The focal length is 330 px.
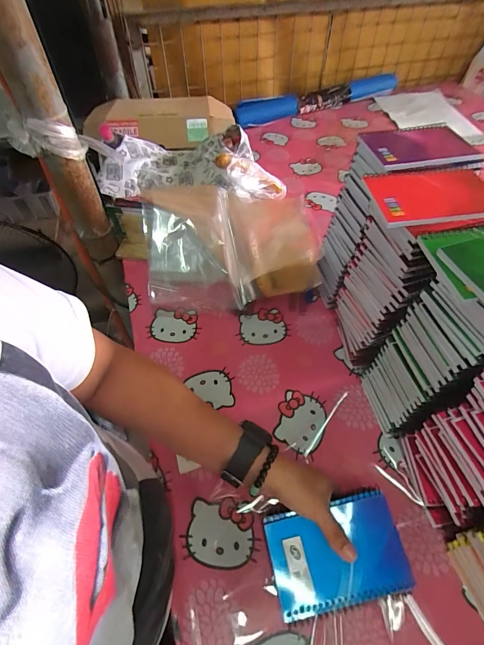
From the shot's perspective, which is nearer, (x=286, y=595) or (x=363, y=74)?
(x=286, y=595)

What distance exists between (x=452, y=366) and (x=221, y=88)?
1104mm

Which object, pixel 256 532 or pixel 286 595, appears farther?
pixel 256 532

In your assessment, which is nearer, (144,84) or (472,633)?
(472,633)

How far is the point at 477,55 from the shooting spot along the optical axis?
3.748 feet

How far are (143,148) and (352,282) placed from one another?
1.976 feet

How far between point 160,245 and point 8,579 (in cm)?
54.1

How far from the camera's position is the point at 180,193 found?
652mm

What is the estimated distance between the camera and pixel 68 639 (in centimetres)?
19.7

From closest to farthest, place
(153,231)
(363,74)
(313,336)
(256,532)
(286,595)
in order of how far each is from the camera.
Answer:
1. (286,595)
2. (256,532)
3. (313,336)
4. (153,231)
5. (363,74)

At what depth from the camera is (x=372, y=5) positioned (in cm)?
97.8

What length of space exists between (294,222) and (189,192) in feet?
0.718

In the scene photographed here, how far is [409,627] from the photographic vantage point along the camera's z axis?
349mm

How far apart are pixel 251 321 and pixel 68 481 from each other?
16.20 inches

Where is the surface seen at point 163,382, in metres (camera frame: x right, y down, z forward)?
(-0.084, 0.064, 0.358)

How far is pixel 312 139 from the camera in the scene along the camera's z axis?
97.4 cm

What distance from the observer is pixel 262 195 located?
0.767m

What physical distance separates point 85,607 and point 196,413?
0.170 meters

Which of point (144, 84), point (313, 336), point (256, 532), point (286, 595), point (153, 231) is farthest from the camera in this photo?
point (144, 84)

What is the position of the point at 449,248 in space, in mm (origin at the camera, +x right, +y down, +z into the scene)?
(188, -67, 302)

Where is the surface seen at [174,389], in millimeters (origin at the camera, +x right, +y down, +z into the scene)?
(-72, 72, 356)

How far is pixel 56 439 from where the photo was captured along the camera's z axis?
20.6 cm

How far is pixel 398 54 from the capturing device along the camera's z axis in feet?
3.666
